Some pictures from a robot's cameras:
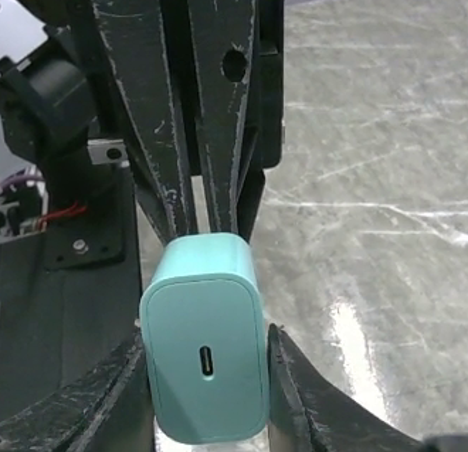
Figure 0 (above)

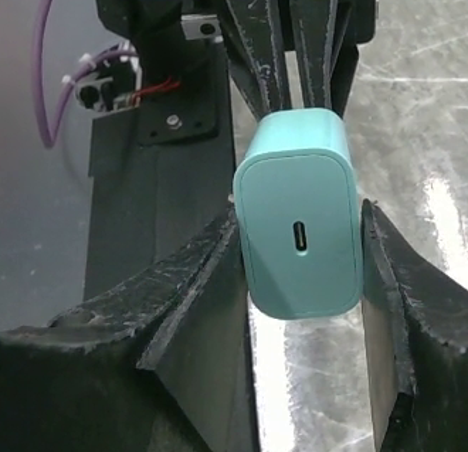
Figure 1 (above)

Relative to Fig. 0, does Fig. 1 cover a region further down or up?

Down

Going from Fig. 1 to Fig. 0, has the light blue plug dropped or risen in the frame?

Dropped

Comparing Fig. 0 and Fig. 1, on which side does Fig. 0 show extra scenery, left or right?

Right

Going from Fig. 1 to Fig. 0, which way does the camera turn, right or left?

Right

